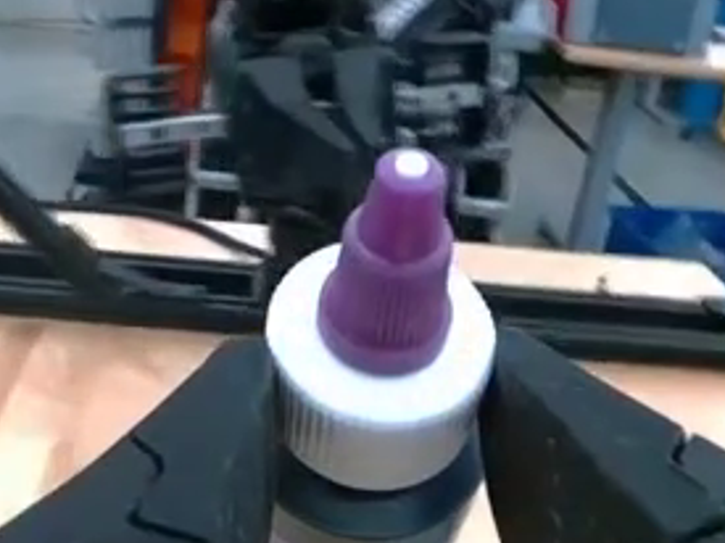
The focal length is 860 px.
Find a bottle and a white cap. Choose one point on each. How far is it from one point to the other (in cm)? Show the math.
Bottle: at (380, 328), depth ≈ 9.0 cm
White cap: at (375, 430), depth ≈ 9.1 cm
Gap across the image ≈ 1.1 cm
Depth gap = 9.1 - 9.0 = 0.1 cm
Distance = sqrt(gap across the image^2 + depth gap^2) = sqrt(1.1^2 + 0.1^2) = 1.1 cm
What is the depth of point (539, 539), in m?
0.084
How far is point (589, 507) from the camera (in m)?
0.073
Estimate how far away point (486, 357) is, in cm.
9.6
